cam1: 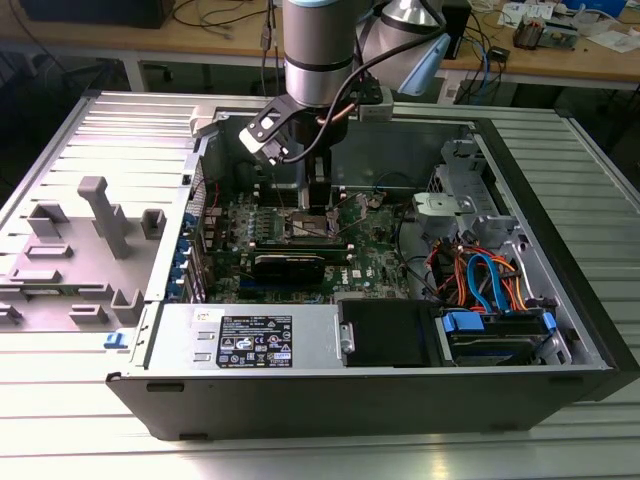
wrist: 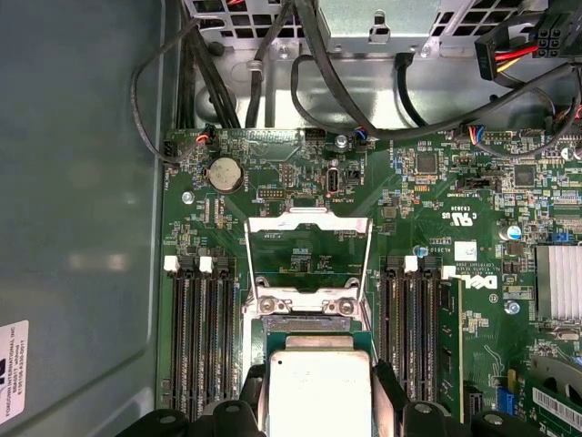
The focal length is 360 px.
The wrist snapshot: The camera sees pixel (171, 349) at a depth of 215 millimetres.
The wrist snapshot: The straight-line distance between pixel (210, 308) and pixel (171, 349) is 34 millimetres.
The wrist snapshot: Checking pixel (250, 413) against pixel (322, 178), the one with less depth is pixel (250, 413).
